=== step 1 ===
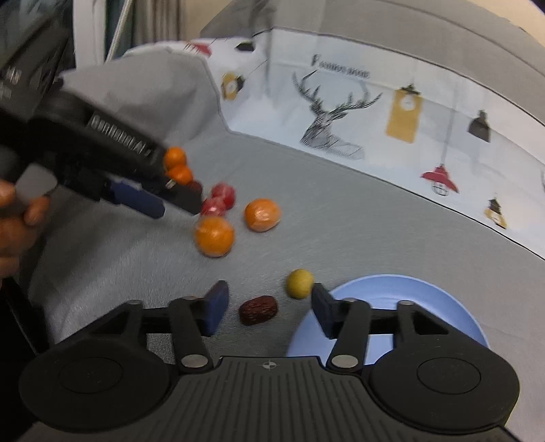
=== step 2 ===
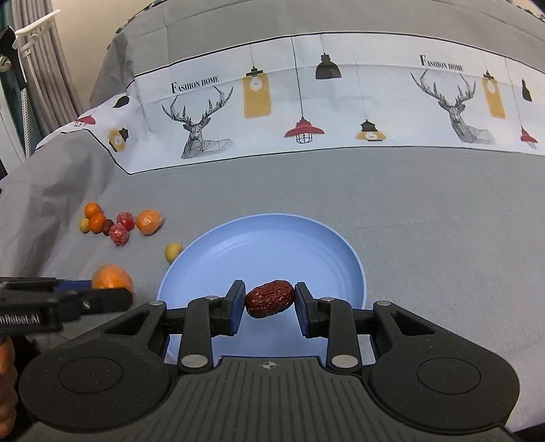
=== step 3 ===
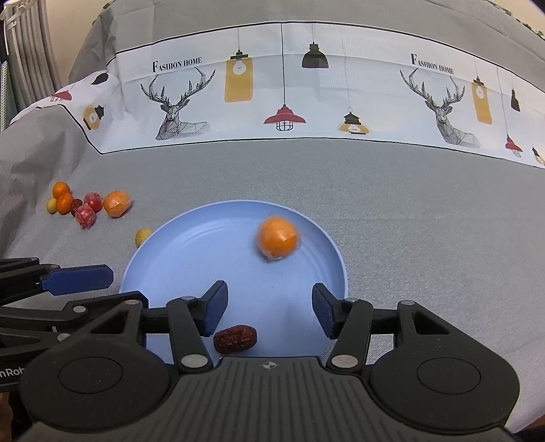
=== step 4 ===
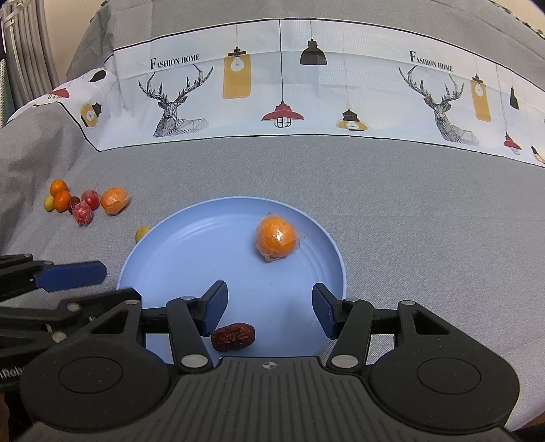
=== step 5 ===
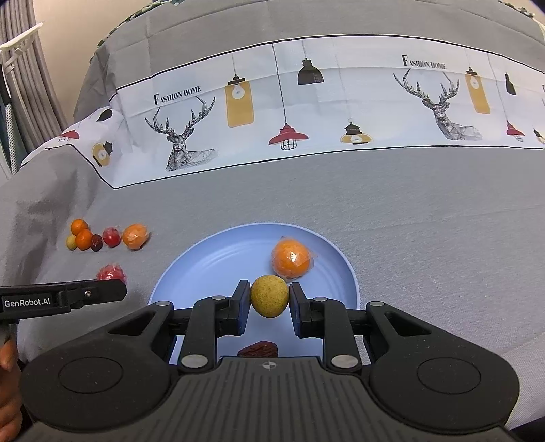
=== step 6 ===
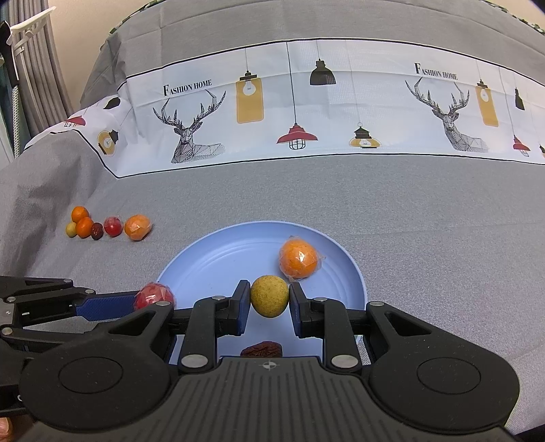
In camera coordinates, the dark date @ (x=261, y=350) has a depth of 17.8 cm.
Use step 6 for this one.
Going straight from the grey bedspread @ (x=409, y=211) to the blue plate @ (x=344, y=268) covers 15.3 cm.
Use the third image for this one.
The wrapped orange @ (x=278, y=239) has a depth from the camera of 22.9 cm.
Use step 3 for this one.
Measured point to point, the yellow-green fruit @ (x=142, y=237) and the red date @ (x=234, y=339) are 16.2 cm apart.
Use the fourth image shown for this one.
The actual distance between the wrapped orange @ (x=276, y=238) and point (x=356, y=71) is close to 45.5 cm.
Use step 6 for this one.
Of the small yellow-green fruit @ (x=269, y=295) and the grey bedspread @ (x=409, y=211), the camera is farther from the grey bedspread.
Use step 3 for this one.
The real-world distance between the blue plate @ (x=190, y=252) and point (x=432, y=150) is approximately 46.4 cm.
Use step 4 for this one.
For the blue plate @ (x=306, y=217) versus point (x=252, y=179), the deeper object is point (x=252, y=179).
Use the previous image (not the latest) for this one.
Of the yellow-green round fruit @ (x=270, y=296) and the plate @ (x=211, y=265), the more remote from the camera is the plate.
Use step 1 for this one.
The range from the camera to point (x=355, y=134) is 45.7 cm.
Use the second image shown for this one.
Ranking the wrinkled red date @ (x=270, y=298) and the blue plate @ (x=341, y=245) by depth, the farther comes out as the blue plate.
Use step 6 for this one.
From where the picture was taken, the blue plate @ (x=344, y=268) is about 23.4 cm away.
